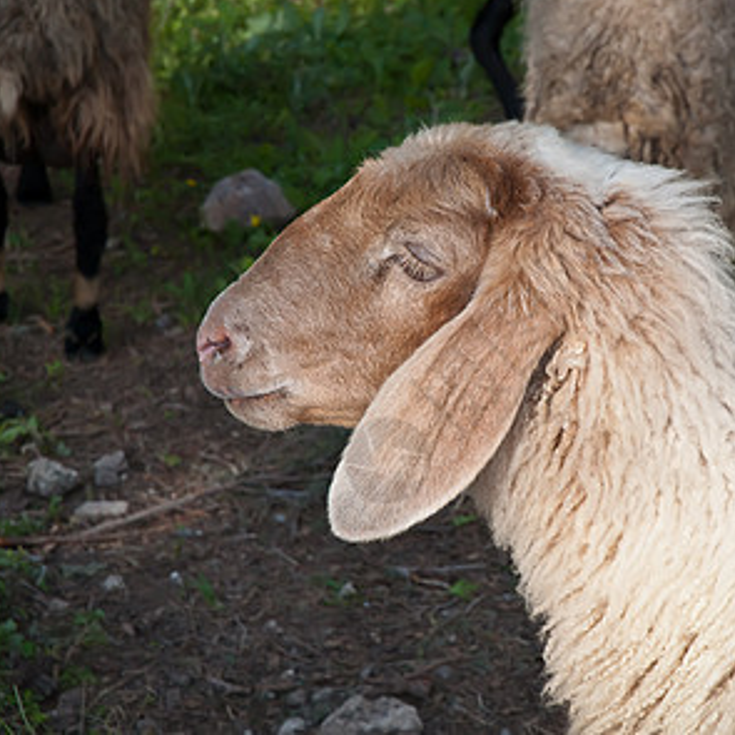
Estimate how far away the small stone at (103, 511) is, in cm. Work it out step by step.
Endpoints: (73, 511), (129, 508)
Actual size ≈ 17.9 cm
Size in the image = √((129 - 73)² + (511 - 508)²) = 56 px
Focal length ≈ 1370 px
Depth = focal length × actual size / size in the image = 1370 × 17.9 / 56 = 437.9 cm
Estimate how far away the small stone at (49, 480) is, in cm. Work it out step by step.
Endpoints: (26, 478), (80, 478)
Actual size ≈ 17.8 cm
Size in the image = 80 - 26 = 54 px
Depth = focal length × actual size / size in the image = 1370 × 17.8 / 54 = 451.6 cm
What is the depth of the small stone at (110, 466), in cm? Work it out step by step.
Endpoints: (110, 452), (110, 486)
Actual size ≈ 11.6 cm
Size in the image = 486 - 452 = 34 px
Depth = focal length × actual size / size in the image = 1370 × 11.6 / 34 = 467.4 cm
